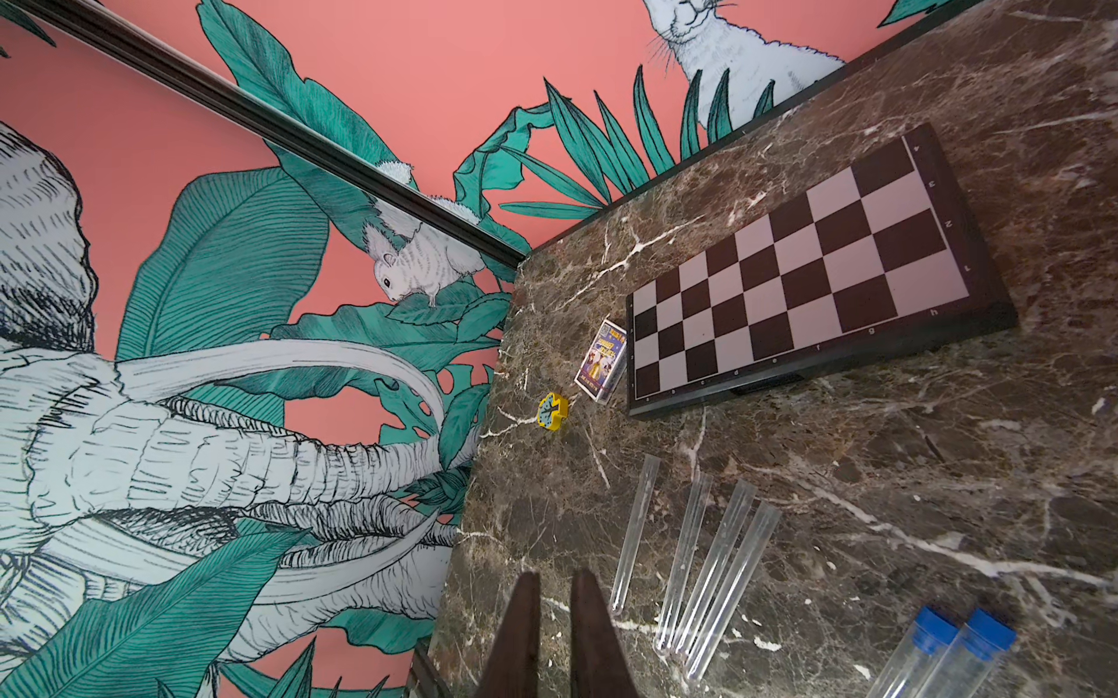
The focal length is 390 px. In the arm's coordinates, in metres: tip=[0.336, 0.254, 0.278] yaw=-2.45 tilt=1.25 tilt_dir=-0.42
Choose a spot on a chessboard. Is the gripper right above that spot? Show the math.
Chessboard: at (786, 273)
Spot straight below the gripper: (916, 607)
Error right in the image ≈ 0.008 m (measured parallel to the ground, though from here the point appears left of the landing spot)
Error up in the image ≈ 0.220 m
Image right, in the arm's axes = (cos(yaw), sin(yaw)) = (cos(-2.45), sin(-2.45)) = (-0.770, -0.638)
Image up, in the arm's axes = (-sin(yaw), cos(yaw)) = (0.638, -0.770)
Move = error right · image right + error up · image up = 0.008 · (-0.770, -0.638) + 0.220 · (0.638, -0.770) = (0.134, -0.175) m
Goal = tip + move = (0.336, 0.254) + (0.134, -0.175) = (0.470, 0.079) m
Length of the move = √(0.134² + (-0.175)²) = 0.220 m
Lined up (within 0.02 m)? 0.220 ≥ 0.02, so no
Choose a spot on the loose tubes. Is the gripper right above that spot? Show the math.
Loose tubes: at (683, 562)
Spot straight below the gripper: (916, 607)
Error right in the image ≈ -0.155 m
Error up in the image ≈ 0.034 m
Image right, in the arm's axes = (cos(yaw), sin(yaw)) = (cos(-2.45), sin(-2.45)) = (-0.770, -0.638)
Image up, in the arm's axes = (-sin(yaw), cos(yaw)) = (0.638, -0.770)
Move = error right · image right + error up · image up = -0.155 · (-0.770, -0.638) + 0.034 · (0.638, -0.770) = (0.141, 0.073) m
Goal = tip + move = (0.336, 0.254) + (0.141, 0.073) = (0.477, 0.327) m
Length of the move = √(0.141² + 0.073²) = 0.159 m
Lined up (within 0.02 m)? 0.159 ≥ 0.02, so no
